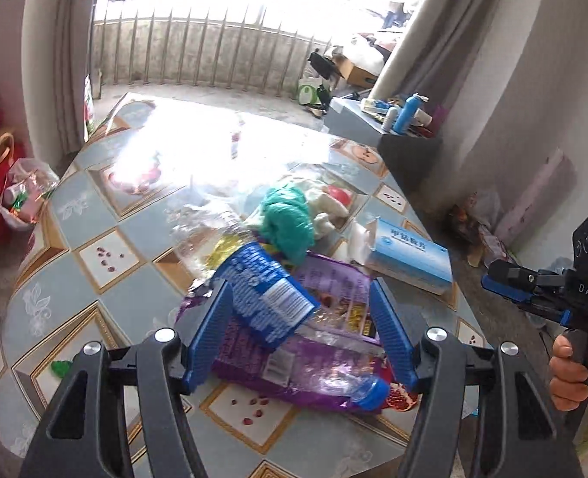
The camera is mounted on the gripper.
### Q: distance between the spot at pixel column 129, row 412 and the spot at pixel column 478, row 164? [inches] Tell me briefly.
Around 66.6in.

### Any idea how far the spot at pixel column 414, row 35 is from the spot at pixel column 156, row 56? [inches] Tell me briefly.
Approximately 76.6in.

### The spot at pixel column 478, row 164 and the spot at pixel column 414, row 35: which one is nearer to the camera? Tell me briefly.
The spot at pixel column 414, row 35, it seems.

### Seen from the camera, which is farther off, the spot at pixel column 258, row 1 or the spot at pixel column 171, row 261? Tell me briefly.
Probably the spot at pixel column 258, row 1.

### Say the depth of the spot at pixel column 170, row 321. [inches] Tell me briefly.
About 8.9in from the camera.

